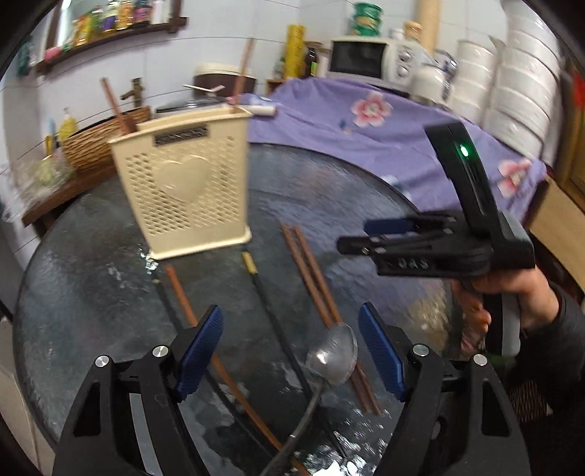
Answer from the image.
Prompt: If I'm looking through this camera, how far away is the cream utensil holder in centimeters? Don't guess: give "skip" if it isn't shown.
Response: 19.9

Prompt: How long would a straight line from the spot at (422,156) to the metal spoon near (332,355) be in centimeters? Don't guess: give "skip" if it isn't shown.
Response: 65.0

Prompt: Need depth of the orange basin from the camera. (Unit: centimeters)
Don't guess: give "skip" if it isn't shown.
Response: skip

